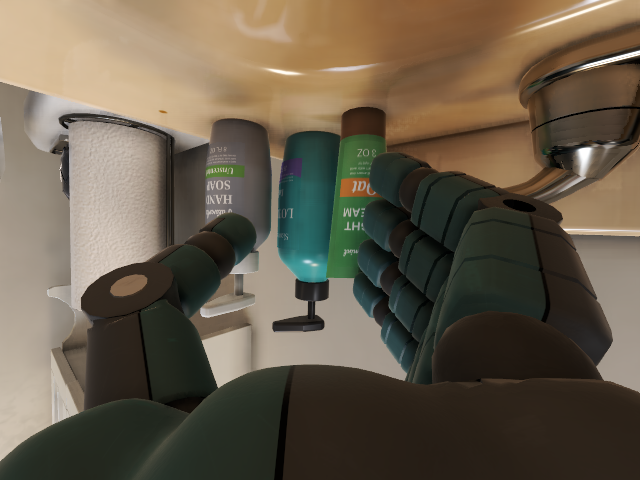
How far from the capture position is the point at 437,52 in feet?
0.446

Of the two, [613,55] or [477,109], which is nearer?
[613,55]

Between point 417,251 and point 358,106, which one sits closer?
point 417,251

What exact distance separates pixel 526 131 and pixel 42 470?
0.901 feet

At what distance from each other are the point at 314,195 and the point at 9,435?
108.7cm

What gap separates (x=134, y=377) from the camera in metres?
0.075

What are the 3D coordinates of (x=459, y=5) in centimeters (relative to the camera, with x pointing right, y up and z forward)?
(6.4, 10.8, 12.4)

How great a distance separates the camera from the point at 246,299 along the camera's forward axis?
0.781 feet

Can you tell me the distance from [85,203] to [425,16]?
466 mm

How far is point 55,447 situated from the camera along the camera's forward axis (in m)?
0.039

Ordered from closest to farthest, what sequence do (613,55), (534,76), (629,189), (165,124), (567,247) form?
(567,247) < (613,55) < (534,76) < (629,189) < (165,124)

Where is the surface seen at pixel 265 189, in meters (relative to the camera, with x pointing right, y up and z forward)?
(-0.047, 0.043, 0.230)

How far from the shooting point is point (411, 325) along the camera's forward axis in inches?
5.46

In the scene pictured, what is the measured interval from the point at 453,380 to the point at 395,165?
0.105m

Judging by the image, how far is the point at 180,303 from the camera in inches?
4.60

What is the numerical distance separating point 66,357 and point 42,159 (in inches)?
20.63

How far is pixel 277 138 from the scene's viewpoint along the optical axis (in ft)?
0.867

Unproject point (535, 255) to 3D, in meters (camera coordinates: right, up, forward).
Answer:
(0.051, -0.004, 0.063)

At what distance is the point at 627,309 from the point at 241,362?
1.497 ft

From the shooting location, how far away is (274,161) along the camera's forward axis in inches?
16.23

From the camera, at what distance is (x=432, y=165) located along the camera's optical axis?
24.3 centimetres

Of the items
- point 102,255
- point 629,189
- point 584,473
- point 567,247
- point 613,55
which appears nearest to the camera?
point 584,473
